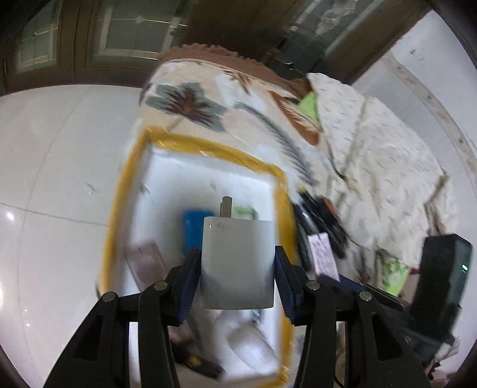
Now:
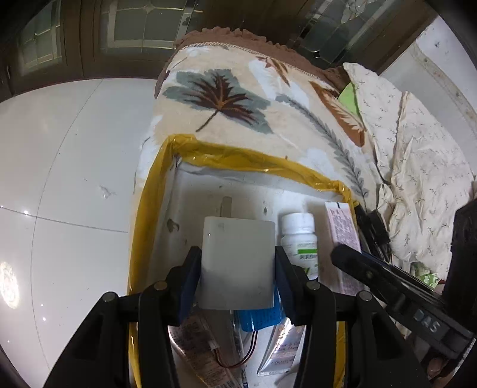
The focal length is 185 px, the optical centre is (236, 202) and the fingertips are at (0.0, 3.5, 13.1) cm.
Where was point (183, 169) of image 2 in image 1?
[154, 153]
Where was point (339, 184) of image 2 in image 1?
[272, 167]
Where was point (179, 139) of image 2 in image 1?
[153, 130]
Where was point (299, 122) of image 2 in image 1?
[252, 124]
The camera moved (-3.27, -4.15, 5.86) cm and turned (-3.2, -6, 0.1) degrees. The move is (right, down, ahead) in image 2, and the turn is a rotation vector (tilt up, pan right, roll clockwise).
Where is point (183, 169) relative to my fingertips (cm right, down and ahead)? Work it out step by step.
Same point in image 1: (154, 153)
Lens distortion: too large to triangulate
Depth: about 14.6 cm
Right of the camera: about -4.4 cm
Down from the camera: about -2.7 cm
From the fingertips = (right, down, depth) - fingertips = (-4.4, -2.7, 14.6) - (0.0, 3.5, 13.1) = (-4.4, -6.2, 1.5) cm
Would the fingertips close on that exact spot? no
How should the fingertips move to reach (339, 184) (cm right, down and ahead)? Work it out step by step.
Same point in image 1: (272, 167)
Lens distortion: too large to triangulate
Depth: about 16.8 cm
Right of the camera: about 10.5 cm
Down from the camera: about -1.9 cm
From the fingertips = (right, down, depth) - fingertips = (10.5, -1.9, 16.8) - (0.0, 3.5, 13.1) = (10.5, -5.4, 3.7) cm
Would the fingertips close on that exact spot? no
